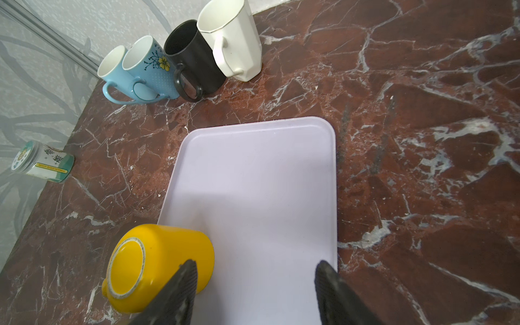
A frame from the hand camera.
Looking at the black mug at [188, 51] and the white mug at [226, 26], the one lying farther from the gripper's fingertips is the black mug.
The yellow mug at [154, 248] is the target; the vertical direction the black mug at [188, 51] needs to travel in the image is down.
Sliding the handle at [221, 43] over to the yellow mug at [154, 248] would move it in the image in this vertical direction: down.
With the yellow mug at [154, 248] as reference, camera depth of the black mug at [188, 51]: farther.
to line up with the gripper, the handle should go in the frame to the right.
